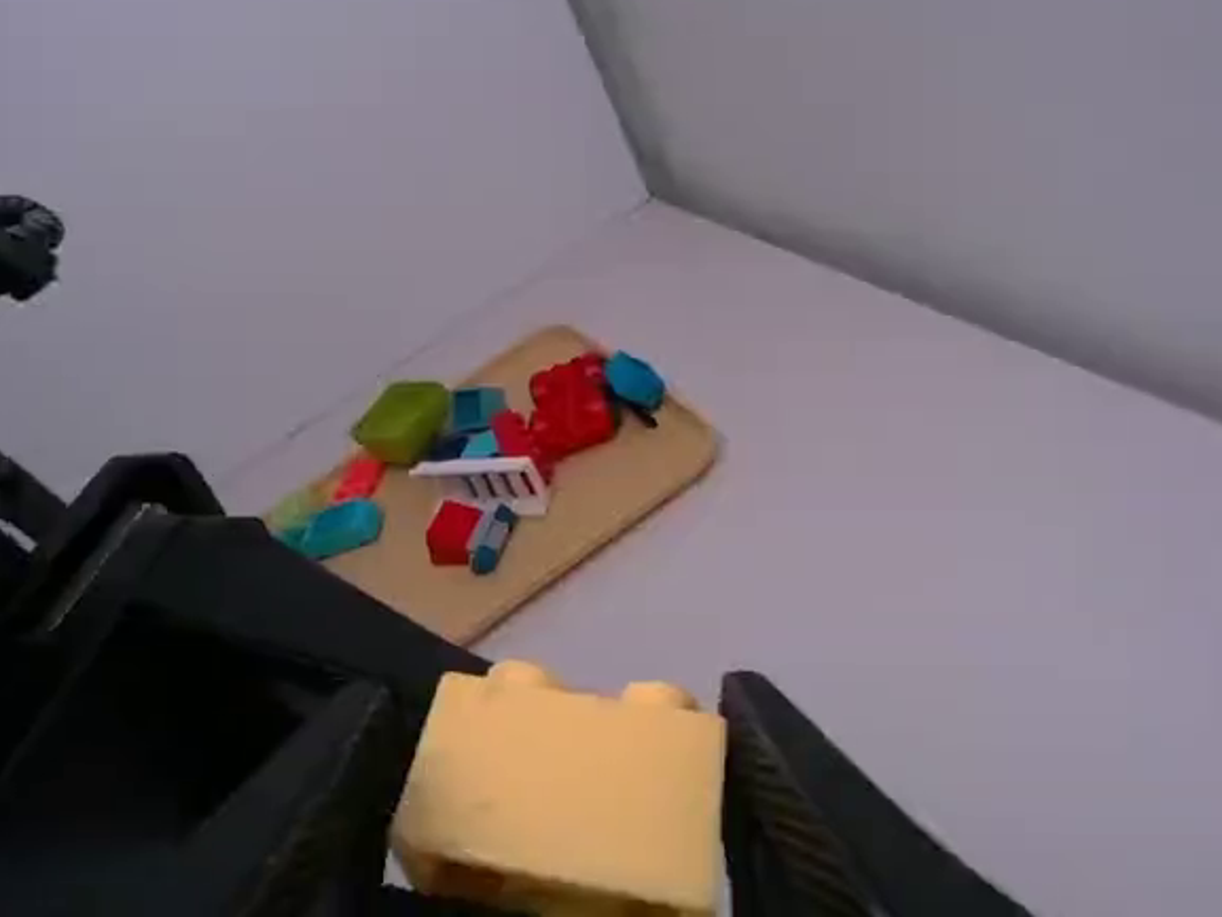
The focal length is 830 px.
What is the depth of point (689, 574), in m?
0.47
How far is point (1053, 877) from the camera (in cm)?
29.1
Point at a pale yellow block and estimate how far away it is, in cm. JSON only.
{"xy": [581, 799], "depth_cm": 8.3}
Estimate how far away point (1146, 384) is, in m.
0.46
